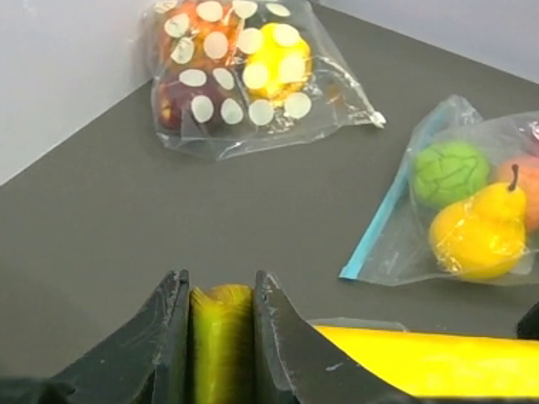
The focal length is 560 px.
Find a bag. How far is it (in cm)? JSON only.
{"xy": [253, 77], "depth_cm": 63.2}
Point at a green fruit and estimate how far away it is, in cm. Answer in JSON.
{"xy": [448, 169], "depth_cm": 49.6}
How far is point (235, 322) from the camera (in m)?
0.123
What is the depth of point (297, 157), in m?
0.608
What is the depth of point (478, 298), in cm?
47.9
